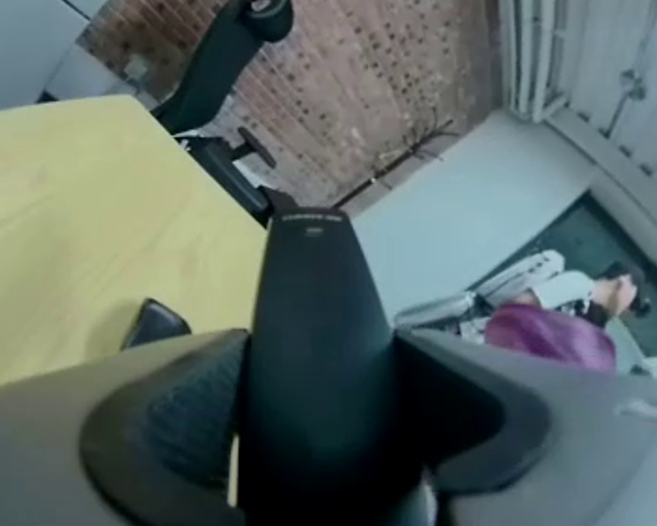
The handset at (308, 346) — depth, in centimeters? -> 9.4
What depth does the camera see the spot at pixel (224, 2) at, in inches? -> 32.9
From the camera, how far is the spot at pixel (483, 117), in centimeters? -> 235.5
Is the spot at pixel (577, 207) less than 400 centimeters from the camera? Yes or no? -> yes
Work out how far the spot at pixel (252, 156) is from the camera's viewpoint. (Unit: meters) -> 1.672
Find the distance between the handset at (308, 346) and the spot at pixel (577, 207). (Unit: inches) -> 123.3
